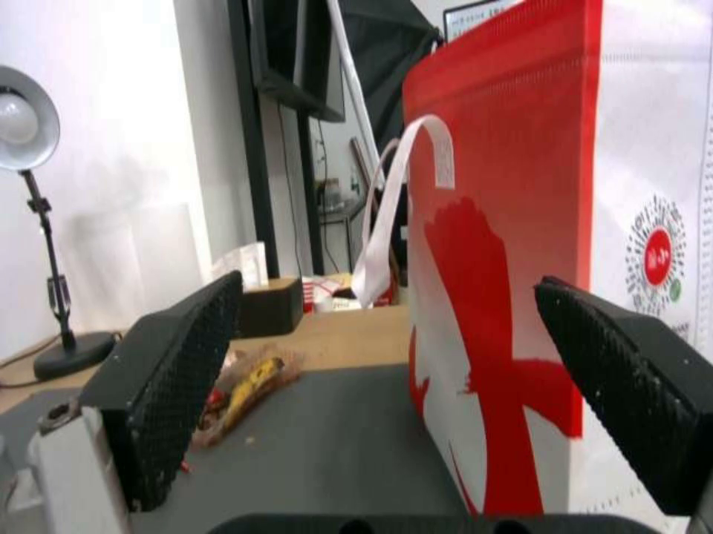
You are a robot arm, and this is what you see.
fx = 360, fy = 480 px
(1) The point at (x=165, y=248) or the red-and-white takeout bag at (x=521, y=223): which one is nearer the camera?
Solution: The red-and-white takeout bag at (x=521, y=223).
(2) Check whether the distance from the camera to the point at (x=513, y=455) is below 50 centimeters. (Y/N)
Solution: Y.
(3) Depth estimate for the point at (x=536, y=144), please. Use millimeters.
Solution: Approx. 158 millimeters.
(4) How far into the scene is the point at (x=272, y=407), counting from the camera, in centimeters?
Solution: Approx. 51.6 centimeters.
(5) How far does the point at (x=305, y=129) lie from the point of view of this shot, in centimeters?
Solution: Approx. 140.3 centimeters.
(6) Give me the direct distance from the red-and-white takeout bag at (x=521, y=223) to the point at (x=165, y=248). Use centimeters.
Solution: Approx. 82.9 centimeters.
